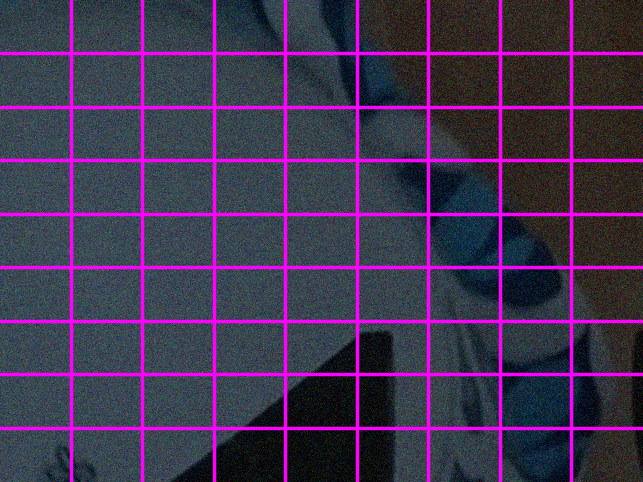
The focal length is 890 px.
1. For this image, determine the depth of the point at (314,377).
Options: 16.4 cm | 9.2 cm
9.2 cm
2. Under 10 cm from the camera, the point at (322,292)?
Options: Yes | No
No
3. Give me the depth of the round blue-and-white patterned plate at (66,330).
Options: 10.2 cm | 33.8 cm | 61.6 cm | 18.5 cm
18.5 cm
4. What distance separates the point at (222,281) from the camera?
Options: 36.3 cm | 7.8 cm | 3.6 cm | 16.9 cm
16.9 cm
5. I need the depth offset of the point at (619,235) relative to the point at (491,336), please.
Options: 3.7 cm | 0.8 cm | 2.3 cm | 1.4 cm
3.7 cm
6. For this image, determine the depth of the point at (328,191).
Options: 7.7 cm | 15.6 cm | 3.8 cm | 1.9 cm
15.6 cm
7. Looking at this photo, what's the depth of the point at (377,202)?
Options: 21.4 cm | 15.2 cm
15.2 cm
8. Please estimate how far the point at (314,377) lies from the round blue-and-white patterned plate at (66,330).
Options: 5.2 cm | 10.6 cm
10.6 cm
